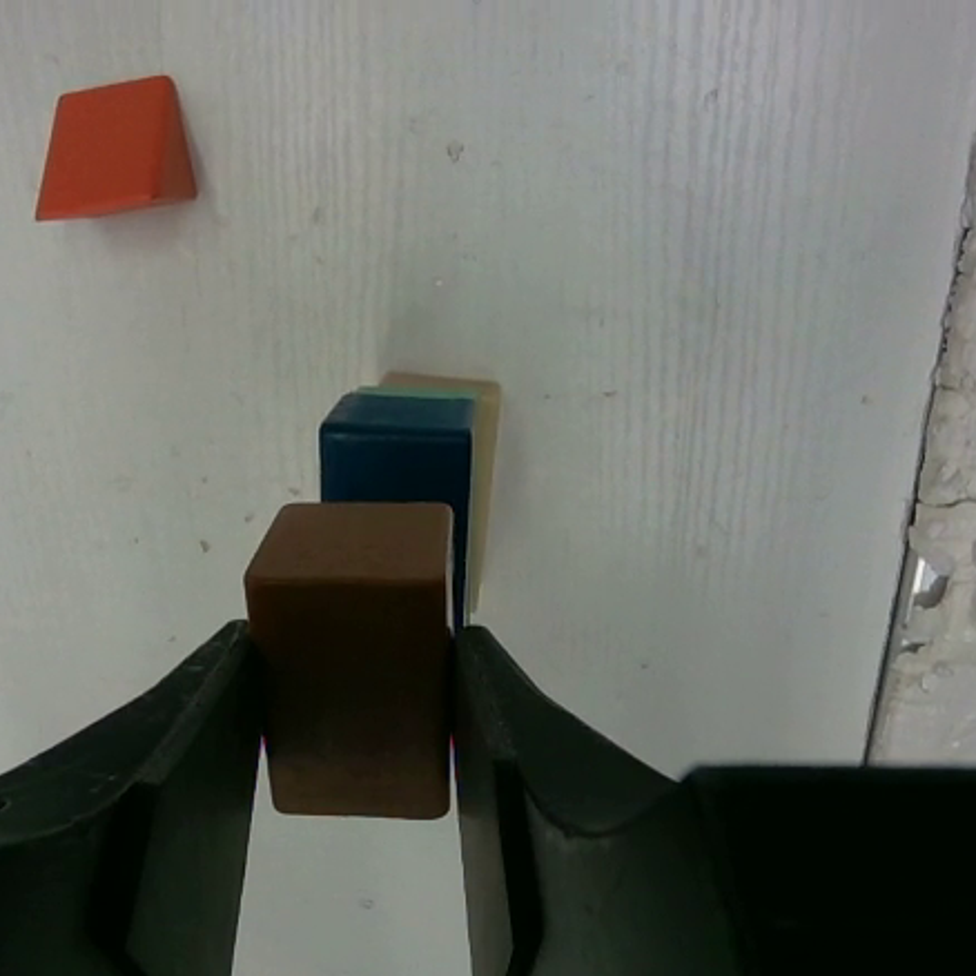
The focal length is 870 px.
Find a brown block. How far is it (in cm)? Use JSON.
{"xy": [346, 580], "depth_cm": 12.5}
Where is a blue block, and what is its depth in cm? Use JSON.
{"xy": [391, 446], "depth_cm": 16.6}
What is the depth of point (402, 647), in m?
0.129
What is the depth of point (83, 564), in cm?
25.1
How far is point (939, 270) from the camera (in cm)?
19.7
